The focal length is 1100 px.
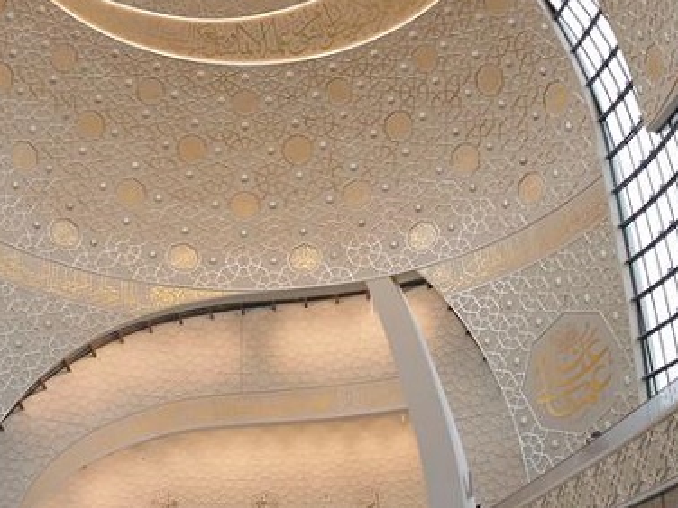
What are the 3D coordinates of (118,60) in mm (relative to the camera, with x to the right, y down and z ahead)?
(-7923, -6929, 38688)

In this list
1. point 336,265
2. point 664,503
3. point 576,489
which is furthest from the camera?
point 336,265

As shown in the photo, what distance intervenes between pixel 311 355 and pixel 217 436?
17.9 feet

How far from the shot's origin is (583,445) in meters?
30.6

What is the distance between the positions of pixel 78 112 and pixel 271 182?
7.67 metres

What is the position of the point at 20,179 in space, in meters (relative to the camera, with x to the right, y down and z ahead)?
(-11.41, -2.68, 38.43)

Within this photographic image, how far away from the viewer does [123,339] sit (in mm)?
42317

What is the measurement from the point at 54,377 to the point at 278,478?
10.1m

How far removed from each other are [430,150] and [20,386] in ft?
55.3

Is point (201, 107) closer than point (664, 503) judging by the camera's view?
No

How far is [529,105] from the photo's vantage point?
37.0 meters

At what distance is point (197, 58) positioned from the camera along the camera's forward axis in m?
39.4

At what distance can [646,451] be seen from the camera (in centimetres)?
2429

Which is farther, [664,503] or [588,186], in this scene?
[588,186]

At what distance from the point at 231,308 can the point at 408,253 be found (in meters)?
7.58

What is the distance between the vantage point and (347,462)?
44.6 metres

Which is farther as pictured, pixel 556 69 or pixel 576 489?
pixel 556 69

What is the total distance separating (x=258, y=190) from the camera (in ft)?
136

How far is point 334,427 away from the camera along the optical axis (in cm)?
4479

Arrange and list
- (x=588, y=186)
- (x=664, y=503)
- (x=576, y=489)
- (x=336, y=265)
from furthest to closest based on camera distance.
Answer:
1. (x=336, y=265)
2. (x=588, y=186)
3. (x=576, y=489)
4. (x=664, y=503)

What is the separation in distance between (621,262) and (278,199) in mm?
13841

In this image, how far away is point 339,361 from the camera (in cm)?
4363

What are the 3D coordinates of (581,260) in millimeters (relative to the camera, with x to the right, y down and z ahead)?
(7412, 197, 34663)
